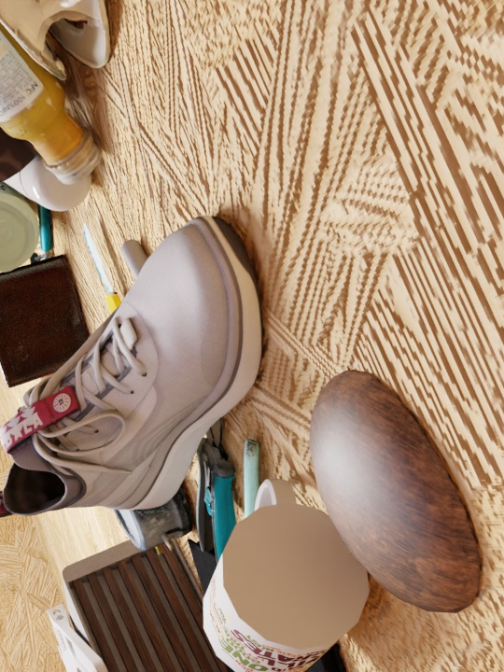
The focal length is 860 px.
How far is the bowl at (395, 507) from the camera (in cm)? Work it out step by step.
Edges: (330, 378), (448, 612)
True size ≈ 11.7 cm
Apparent size = √((448 - 330)² + (612 - 378)²) = 262 px
Depth = focal length × true size / apparent size = 860 × 11.7 / 262 = 38.4 cm
